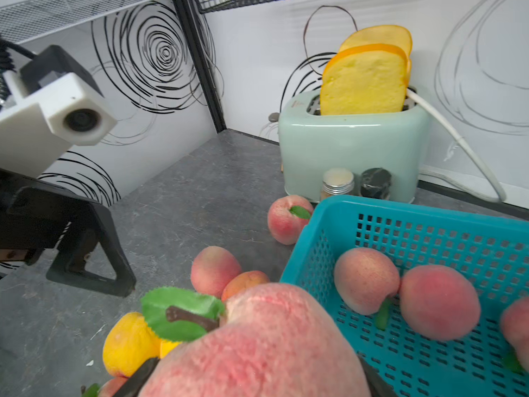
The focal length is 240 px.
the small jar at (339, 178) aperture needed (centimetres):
4
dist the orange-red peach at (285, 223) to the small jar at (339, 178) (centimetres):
10
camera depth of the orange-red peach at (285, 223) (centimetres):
37
